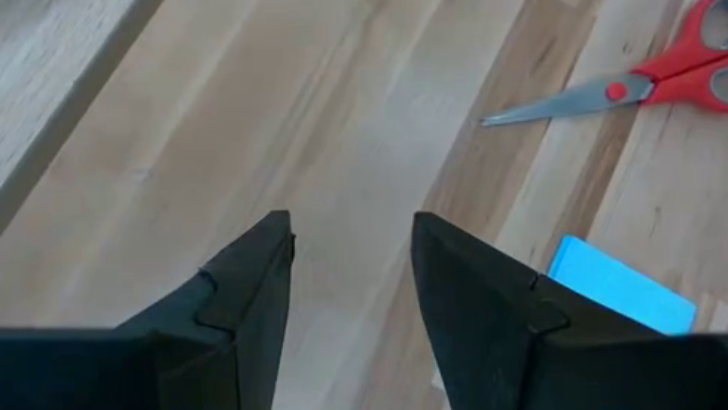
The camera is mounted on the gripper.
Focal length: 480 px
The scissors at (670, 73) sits two hundred sixty-six millimetres from the gripper's fingertips.
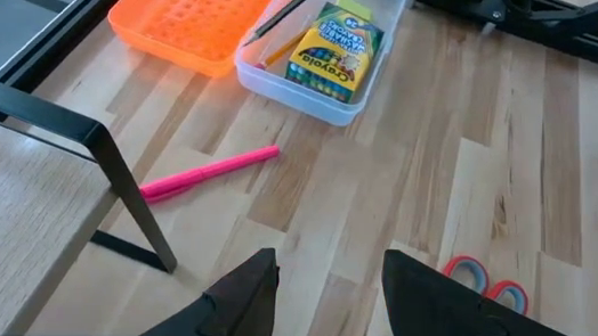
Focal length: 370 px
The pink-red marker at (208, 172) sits two hundred forty-six millimetres from the gripper's fingertips.
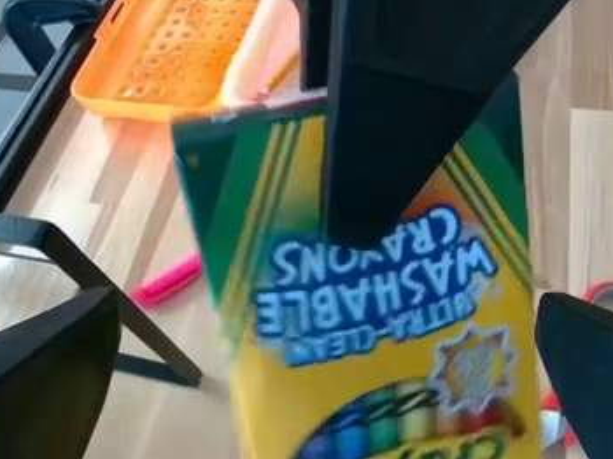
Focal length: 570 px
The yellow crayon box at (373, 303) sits fourteen millimetres from the gripper's fingertips.
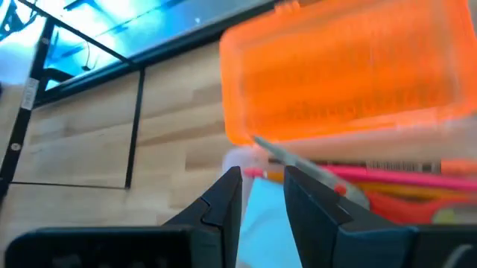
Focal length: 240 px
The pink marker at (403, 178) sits one hundred fifty-five millimetres from the gripper's fingertips.
